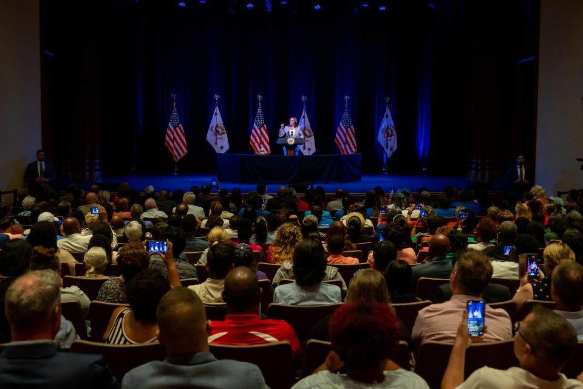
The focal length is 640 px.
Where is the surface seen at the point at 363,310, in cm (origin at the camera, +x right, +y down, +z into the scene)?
(24, 38, 210)

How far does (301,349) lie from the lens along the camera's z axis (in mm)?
3209

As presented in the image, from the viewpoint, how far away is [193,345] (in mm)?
2207

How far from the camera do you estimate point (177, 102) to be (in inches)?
724

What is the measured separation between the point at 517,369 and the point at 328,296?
1.74 m

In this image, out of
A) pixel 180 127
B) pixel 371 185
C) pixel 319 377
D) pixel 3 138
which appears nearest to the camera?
pixel 319 377

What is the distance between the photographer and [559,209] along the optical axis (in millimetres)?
8203

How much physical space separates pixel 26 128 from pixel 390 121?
9.68 m

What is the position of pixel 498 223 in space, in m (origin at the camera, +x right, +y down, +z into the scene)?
(2.19, 0.31, 6.80)

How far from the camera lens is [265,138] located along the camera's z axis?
17422 millimetres

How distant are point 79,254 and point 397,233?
281 centimetres

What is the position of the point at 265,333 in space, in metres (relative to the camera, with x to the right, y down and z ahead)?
(-0.12, 0.64, 2.99)

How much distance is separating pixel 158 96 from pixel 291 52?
4083 millimetres

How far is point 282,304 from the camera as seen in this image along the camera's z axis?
3658 mm

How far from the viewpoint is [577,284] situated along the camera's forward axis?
9.85 ft

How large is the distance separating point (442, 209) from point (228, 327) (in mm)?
5786

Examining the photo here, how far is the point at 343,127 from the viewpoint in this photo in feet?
58.1

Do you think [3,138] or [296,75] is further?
[296,75]

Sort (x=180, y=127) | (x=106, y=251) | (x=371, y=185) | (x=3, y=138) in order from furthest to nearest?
(x=180, y=127) > (x=371, y=185) > (x=3, y=138) > (x=106, y=251)

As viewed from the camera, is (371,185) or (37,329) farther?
(371,185)

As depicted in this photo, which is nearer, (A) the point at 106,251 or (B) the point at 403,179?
(A) the point at 106,251

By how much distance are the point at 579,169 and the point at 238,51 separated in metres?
10.2

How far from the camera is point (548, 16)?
12719 millimetres
